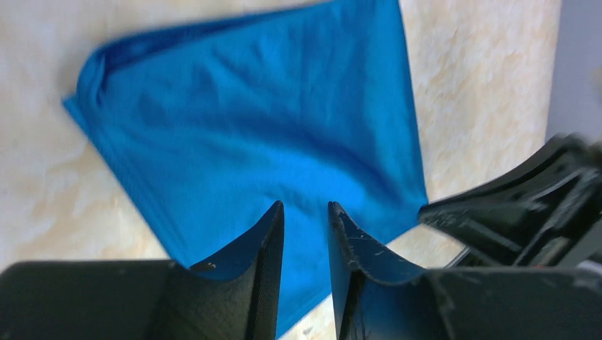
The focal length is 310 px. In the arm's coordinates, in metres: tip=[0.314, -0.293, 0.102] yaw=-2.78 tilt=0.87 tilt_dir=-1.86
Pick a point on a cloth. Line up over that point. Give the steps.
Cloth: at (241, 112)
Where the gripper would land: (237, 176)
Offset right in the image ≈ 0.005 m
Offset up in the image ≈ 0.044 m
Image right, in the arm's axes = (cos(yaw), sin(yaw)) = (cos(-2.78), sin(-2.78)) = (-0.935, -0.354)
Image up, in the arm's axes = (-sin(yaw), cos(yaw)) = (0.354, -0.935)
Move = offset right × image right + offset up × image up = 0.005 × (-0.935, -0.354) + 0.044 × (0.354, -0.935) = (0.011, -0.043) m
Target = tip + move = (0.314, -0.293) + (0.011, -0.043) = (0.325, -0.336) m
Distance to move = √(0.011² + (-0.043)²) = 0.044 m
Lined up before the move (within 0.02 m)? 0.044 ≥ 0.02, so no
